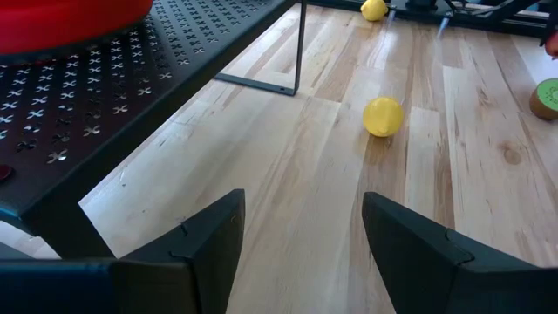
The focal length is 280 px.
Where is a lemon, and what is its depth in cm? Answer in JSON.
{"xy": [382, 114], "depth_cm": 30.9}
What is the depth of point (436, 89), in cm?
40.7
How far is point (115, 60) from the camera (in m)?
0.165
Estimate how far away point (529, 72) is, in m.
0.447
